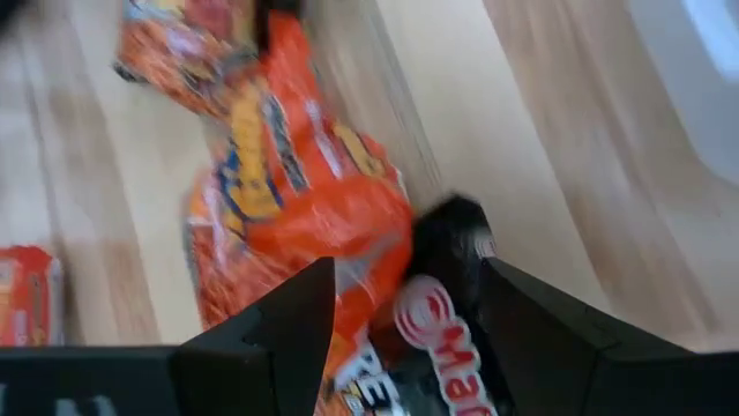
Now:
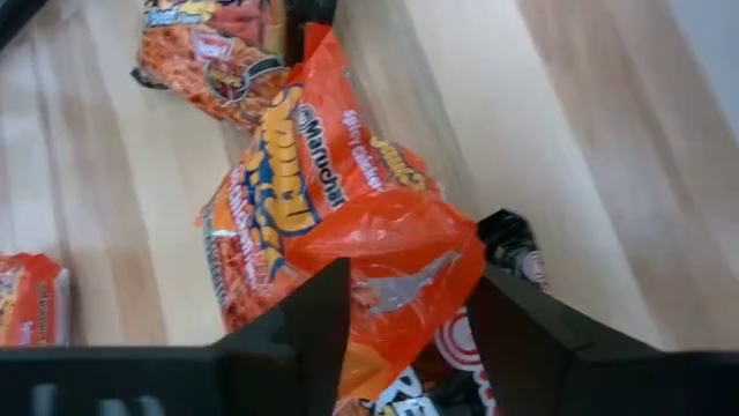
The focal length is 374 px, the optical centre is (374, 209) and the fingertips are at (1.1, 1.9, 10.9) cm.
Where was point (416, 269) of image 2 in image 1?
[367, 253]
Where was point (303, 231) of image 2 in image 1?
[266, 218]
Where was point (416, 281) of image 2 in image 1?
[366, 264]
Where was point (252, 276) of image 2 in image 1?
[222, 262]
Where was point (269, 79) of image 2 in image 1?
[239, 71]
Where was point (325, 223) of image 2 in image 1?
[287, 212]
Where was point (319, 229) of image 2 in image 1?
[281, 217]
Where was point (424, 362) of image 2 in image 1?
[383, 341]
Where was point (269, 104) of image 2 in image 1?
[240, 96]
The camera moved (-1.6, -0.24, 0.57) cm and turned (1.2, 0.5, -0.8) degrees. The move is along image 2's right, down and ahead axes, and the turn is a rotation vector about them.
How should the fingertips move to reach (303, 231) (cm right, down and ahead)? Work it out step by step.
In image 1: (266, 218)
Lens distortion: small
Corrected for the turn = (266, 218) rotated by (-1.2, -0.5, 0.8) degrees = (262, 224)
Disparity in x = 262 - 303 = -41 px
Pixels from centre = 262 - 374 = -112 px
Depth = (focal length * move right - pixels from centre * move ahead) / disparity = (374 * (-1.6) - (-112) * 0.57) / (-41) = (-598.4 - (-63.84)) / (-41) = -534.56 / (-41) = 13.0 cm
Right of the camera = (x - centre x) * depth / focal length = (303 - 374) * 13.0 / 374 = -2.5 cm
Down from the camera = (y - centre y) * depth / focal length = (231 - 209) * 13.0 / 374 = 0.8 cm
Offset = (right, down, depth) - fingertips = (-2.5, 0.8, 13.0) - (1.1, 1.9, 10.9) = (-3.6, -1.1, 2.1) cm
Between the fingers? no
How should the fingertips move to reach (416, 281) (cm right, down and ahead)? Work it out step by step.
In image 1: (366, 264)
Lens distortion: small
Corrected for the turn = (366, 264) rotated by (-1.2, -0.5, 0.8) degrees = (362, 272)
Disparity in x = 362 - 416 = -54 px
Pixels from centre = 362 - 374 = -12 px
Depth = (focal length * move right - pixels from centre * move ahead) / disparity = (374 * (-1.6) - (-12) * 0.57) / (-54) = (-598.4 - (-6.84)) / (-54) = -591.56 / (-54) = 11.0 cm
Right of the camera = (x - centre x) * depth / focal length = (416 - 374) * 11.0 / 374 = 1.2 cm
Down from the camera = (y - centre y) * depth / focal length = (281 - 209) * 11.0 / 374 = 2.1 cm
Offset = (right, down, depth) - fingertips = (1.2, 2.1, 11.0) - (1.1, 1.9, 10.9) = (0.1, 0.2, 0.1) cm
Between the fingers? yes
